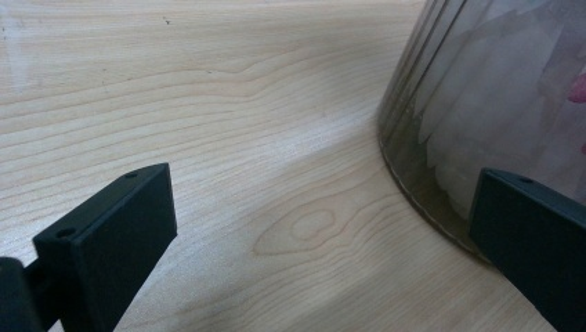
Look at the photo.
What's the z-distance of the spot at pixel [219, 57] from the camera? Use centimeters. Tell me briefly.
The distance between the lens and the spot at pixel [219, 57] is 21.4 cm.
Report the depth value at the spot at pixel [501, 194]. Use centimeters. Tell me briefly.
Along the camera's viewing axis, the spot at pixel [501, 194] is 7.9 cm out.
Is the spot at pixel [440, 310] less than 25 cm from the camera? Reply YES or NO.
YES.
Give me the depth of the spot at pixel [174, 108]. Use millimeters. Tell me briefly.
The spot at pixel [174, 108] sits 177 mm from the camera.
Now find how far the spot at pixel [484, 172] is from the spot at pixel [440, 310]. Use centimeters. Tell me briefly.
Going straight from the spot at pixel [440, 310] to the spot at pixel [484, 172] covers 8.0 cm.
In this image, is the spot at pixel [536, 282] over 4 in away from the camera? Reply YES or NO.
NO.
